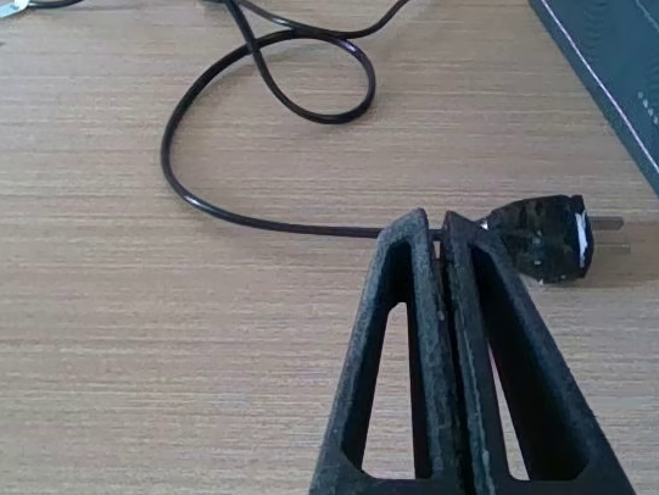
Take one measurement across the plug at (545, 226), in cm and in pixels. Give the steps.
Physical span ≈ 3.5 cm
Opposite edges: (513, 202), (591, 261)
Span in the image = √((591 − 513)² + (261 − 202)²) = 98 px
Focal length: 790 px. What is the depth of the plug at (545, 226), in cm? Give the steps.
Depth = focal length × physical span ÷ span in the image = 790 × 3.5 ÷ 98 = 28.2 cm
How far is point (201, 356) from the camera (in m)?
0.272
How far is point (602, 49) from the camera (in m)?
0.341
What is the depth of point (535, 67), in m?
0.377
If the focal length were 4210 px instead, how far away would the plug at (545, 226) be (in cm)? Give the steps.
Depth = focal length × physical span ÷ span in the image = 4210 × 3.5 ÷ 98 = 150.4 cm
